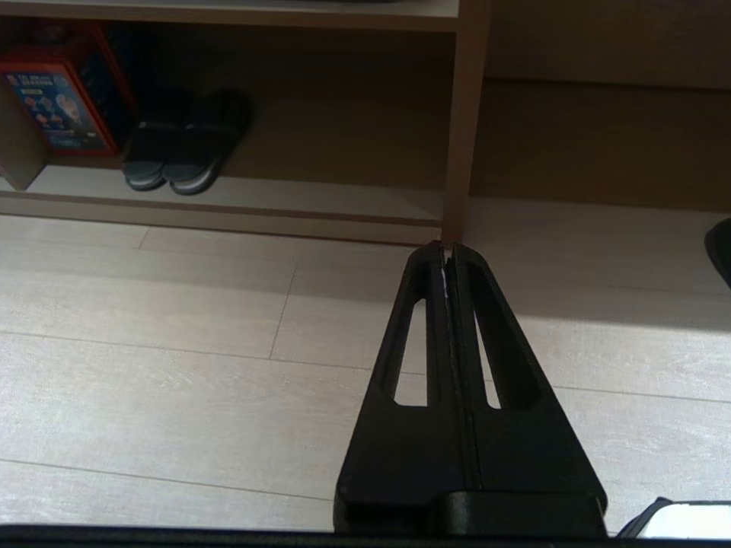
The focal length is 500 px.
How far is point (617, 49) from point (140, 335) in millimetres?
1134

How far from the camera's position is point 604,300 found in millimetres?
816

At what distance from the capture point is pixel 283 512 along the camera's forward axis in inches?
26.54

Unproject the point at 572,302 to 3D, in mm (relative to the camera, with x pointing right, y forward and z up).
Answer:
(355, 818, -48)

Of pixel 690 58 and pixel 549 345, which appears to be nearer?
pixel 549 345

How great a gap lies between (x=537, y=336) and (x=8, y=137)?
0.988m

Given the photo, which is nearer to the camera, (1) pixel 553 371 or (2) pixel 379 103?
(1) pixel 553 371

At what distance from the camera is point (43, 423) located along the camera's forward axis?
2.553ft

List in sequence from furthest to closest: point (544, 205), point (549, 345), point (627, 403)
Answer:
point (544, 205), point (549, 345), point (627, 403)

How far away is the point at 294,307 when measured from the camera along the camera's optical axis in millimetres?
862

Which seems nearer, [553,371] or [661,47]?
[553,371]

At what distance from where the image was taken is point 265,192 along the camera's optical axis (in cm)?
92.2

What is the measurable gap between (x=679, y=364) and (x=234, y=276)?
76.1cm

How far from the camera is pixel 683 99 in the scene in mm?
1081

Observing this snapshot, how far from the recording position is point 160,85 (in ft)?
3.653

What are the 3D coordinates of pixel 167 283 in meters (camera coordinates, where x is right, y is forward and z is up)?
(-0.353, 0.914, -0.017)

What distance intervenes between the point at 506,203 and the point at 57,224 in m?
0.887

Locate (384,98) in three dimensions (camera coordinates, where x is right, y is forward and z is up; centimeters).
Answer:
(4.4, 104.9, 37.2)

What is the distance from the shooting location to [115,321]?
2.874ft

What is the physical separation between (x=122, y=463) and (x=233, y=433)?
161mm

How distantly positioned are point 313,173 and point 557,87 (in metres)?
0.637

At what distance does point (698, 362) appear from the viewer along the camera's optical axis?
2.420 feet

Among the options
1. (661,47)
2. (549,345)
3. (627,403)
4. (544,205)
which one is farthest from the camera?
(661,47)
